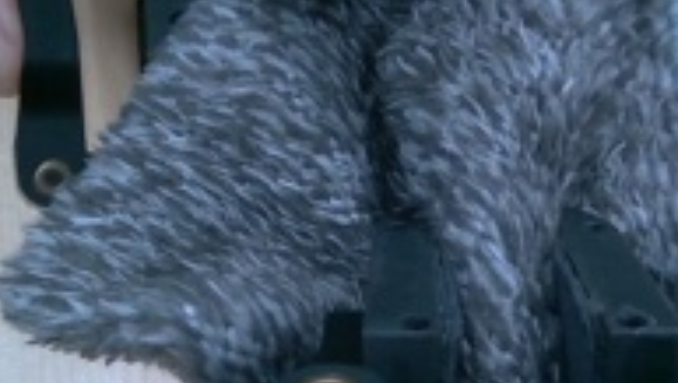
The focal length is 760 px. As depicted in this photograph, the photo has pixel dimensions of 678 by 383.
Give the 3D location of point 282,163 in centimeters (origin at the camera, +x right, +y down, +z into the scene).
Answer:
(-0.7, -0.4, 10.3)

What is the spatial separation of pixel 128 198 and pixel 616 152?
65mm

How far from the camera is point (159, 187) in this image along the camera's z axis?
10.0cm

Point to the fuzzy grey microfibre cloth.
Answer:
(458, 93)

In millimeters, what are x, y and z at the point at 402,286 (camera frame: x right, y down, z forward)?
(7, 10, 82)

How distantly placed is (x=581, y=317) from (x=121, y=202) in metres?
0.058

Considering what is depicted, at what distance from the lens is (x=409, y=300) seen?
7.9 centimetres

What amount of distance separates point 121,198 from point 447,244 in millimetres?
41

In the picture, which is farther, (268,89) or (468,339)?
(268,89)

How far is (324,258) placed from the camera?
0.320 feet

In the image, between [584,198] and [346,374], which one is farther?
[584,198]

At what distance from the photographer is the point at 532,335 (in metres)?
0.086

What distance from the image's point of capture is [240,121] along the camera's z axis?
0.106 metres

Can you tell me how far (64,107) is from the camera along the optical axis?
0.120 metres

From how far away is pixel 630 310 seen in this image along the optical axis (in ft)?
0.243

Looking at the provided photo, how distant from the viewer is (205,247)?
0.097 m
